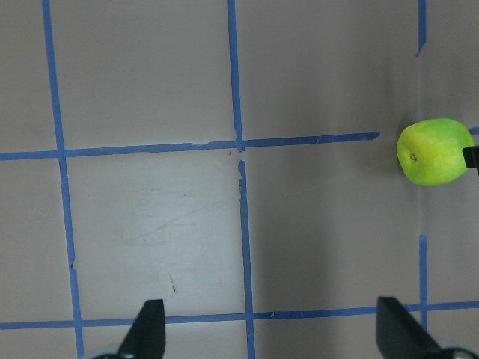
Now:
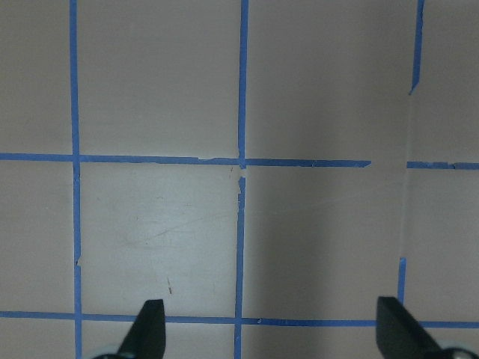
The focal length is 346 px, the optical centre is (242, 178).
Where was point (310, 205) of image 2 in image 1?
[317, 185]
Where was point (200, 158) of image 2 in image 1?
[194, 144]
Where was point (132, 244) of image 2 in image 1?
[129, 241]
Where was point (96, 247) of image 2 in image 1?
[91, 248]
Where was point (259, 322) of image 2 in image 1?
[272, 316]
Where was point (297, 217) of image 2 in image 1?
[304, 199]
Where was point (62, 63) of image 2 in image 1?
[38, 53]
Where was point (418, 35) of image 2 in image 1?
out of view
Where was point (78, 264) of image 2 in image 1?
[73, 267]
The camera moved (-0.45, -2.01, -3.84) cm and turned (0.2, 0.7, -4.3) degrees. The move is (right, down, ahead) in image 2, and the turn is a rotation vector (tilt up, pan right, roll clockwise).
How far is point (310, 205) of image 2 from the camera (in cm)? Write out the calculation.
Same point in image 1: (317, 185)
Lens distortion: small
Corrected for the turn = (317, 185) rotated by (-0.2, -0.7, 4.3) degrees = (312, 192)
Parallax in y = 192 − 205 = -13 px
Pixels from centre = 192 − 178 = 14 px
Depth = (focal length × move down − pixels from centre × move ahead) / parallax = (346 × (-2.01) − 14 × (-3.84)) / (-13) = (-695.46 − (-53.76)) / (-13) = -641.7 / (-13) = 49.4 cm
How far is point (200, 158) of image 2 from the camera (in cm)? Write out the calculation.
Same point in image 1: (194, 144)
Lens distortion: small
Corrected for the turn = (194, 144) rotated by (-0.2, -0.7, 4.3) degrees = (192, 141)
Parallax in y = 141 − 158 = -17 px
Pixels from centre = 141 − 178 = -37 px
Depth = (focal length × move down − pixels from centre × move ahead) / parallax = (346 × (-2.01) − (-37) × (-3.84)) / (-17) = (-695.46 − 142.08) / (-17) = -837.54 / (-17) = 49.3 cm
